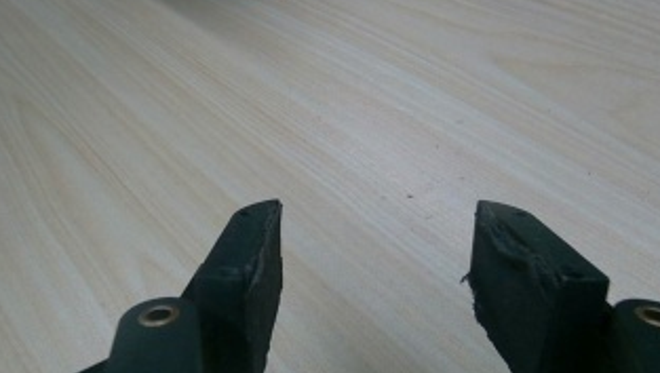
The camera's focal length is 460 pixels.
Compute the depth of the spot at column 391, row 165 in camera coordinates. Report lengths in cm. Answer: 19.2 centimetres.
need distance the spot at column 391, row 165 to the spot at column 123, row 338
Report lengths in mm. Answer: 144 millimetres.
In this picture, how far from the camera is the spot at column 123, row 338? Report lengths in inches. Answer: 2.4 inches.
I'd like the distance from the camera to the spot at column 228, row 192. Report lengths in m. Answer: 0.197 metres.
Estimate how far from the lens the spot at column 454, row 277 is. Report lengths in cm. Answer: 15.9 centimetres.
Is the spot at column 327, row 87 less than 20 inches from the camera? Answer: Yep.
